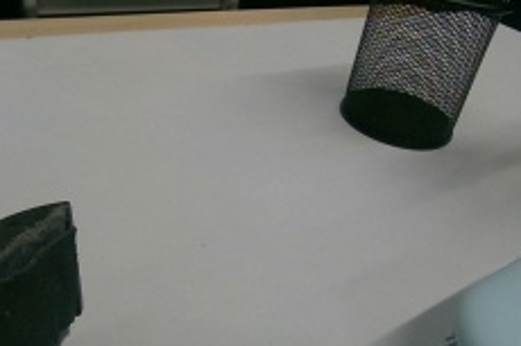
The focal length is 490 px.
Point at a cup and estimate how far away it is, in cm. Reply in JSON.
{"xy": [436, 12], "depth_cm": 28.1}
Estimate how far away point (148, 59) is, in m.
0.373
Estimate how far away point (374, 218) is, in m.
0.265
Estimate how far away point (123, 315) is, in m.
0.186
